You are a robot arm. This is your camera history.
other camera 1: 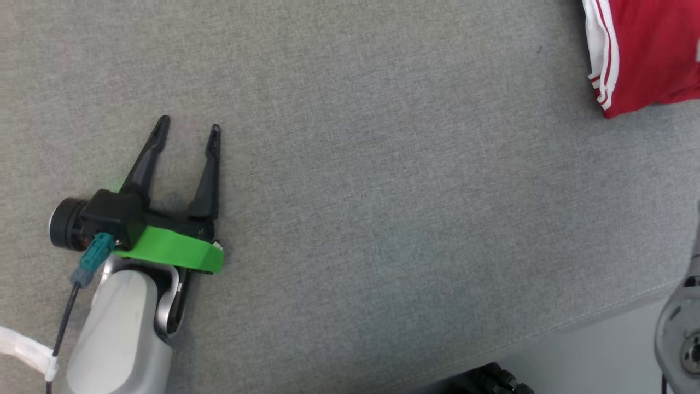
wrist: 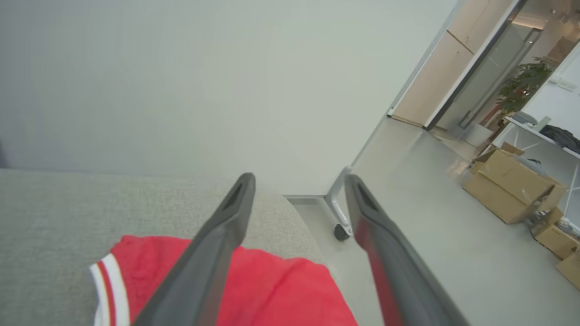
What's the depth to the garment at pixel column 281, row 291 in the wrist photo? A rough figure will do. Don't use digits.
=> eighteen centimetres
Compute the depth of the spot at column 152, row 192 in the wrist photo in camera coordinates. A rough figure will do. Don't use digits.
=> twenty-eight centimetres
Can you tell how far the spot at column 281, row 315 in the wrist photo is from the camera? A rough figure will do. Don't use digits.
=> seventeen centimetres
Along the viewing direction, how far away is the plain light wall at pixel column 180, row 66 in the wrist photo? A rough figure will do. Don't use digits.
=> forty-five centimetres
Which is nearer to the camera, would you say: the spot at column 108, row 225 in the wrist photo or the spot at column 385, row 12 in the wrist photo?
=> the spot at column 108, row 225 in the wrist photo
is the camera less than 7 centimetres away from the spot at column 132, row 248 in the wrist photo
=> no
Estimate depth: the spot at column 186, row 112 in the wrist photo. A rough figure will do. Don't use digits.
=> fifty-one centimetres
